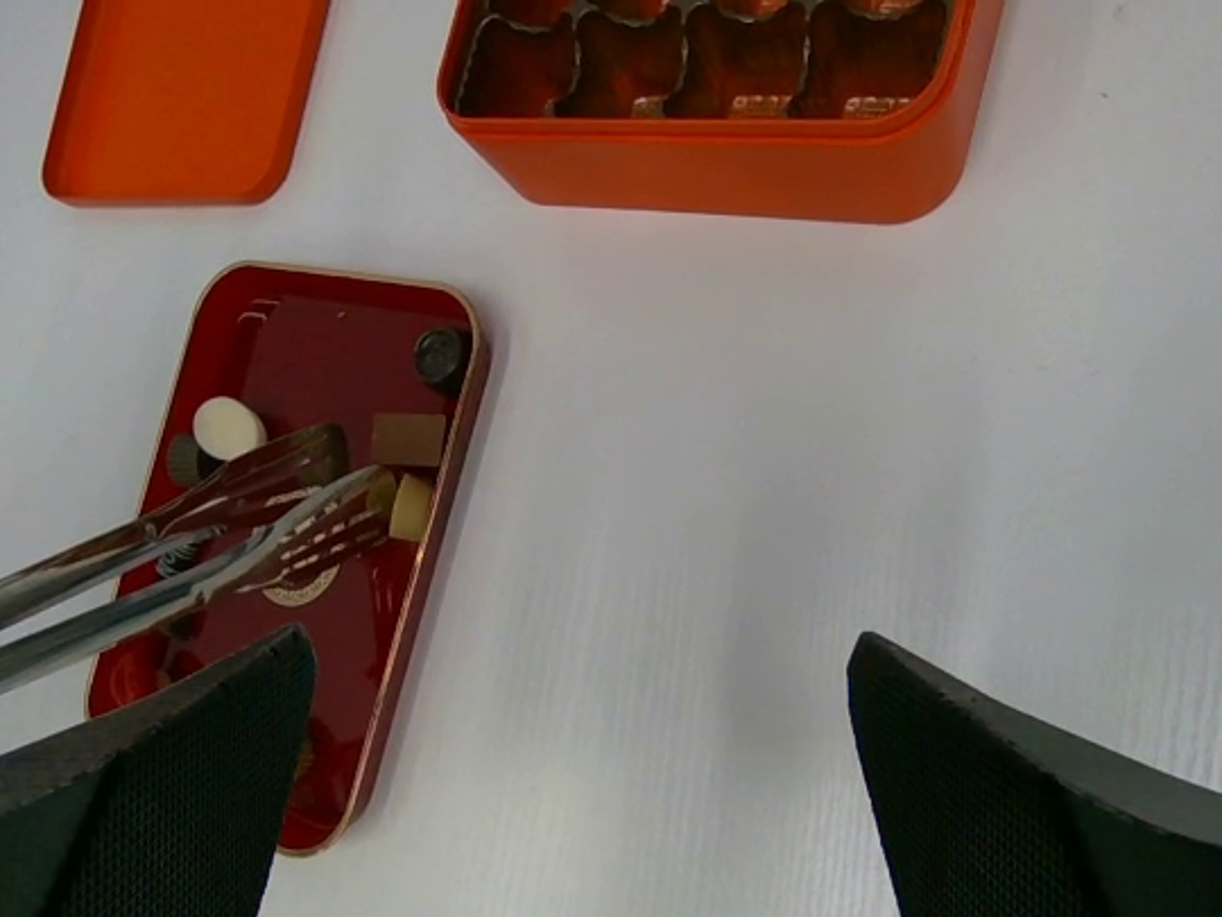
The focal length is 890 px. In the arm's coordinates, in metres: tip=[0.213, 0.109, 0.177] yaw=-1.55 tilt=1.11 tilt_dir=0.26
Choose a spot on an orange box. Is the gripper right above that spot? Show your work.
Orange box: at (743, 136)
Where the gripper would land: (801, 675)
Error right in the picture ≈ 0.000 m
Error up in the picture ≈ 0.165 m
Picture right, in the arm's axes = (cos(yaw), sin(yaw)) = (cos(-1.55), sin(-1.55)) = (0.021, -1.000)
Picture up, in the arm's axes = (-sin(yaw), cos(yaw)) = (1.000, 0.021)
Move = error right * picture right + error up * picture up = 0.000 * (0.021, -1.000) + 0.165 * (1.000, 0.021) = (0.165, 0.003) m
Target = tip + move = (0.213, 0.109) + (0.165, 0.003) = (0.378, 0.112) m
Distance to move = sqrt(0.165^2 + 0.003^2) = 0.165 m
Lined up (within 0.02 m)? 0.165 >= 0.02, so no
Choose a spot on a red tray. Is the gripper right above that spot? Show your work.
Red tray: at (306, 345)
Where the gripper would land: (801, 675)
Error right in the picture ≈ -0.223 m
Error up in the picture ≈ 0.154 m
Picture right, in the arm's axes = (cos(yaw), sin(yaw)) = (cos(-1.55), sin(-1.55)) = (0.021, -1.000)
Picture up, in the arm's axes = (-sin(yaw), cos(yaw)) = (1.000, 0.021)
Move = error right * picture right + error up * picture up = -0.223 * (0.021, -1.000) + 0.154 * (1.000, 0.021) = (0.149, 0.226) m
Target = tip + move = (0.213, 0.109) + (0.149, 0.226) = (0.362, 0.335) m
Distance to move = sqrt(0.149^2 + 0.226^2) = 0.271 m
Lined up (within 0.02 m)? 0.271 >= 0.02, so no
